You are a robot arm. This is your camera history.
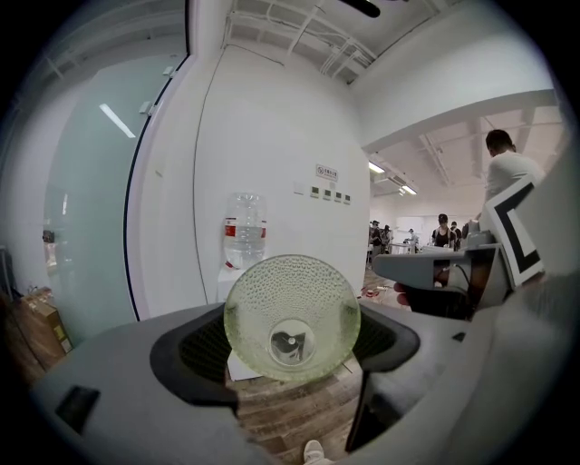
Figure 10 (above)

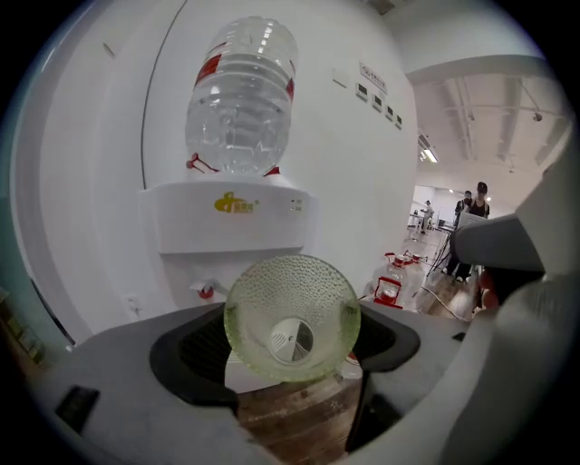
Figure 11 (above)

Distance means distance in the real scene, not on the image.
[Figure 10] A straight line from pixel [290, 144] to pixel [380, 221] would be 599 centimetres long.
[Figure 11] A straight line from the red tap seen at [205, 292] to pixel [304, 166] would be 53 centimetres long.
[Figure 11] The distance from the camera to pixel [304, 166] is 52 centimetres.
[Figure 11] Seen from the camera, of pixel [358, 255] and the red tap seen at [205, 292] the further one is pixel [358, 255].
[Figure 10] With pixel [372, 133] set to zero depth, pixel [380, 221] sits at 415 centimetres.
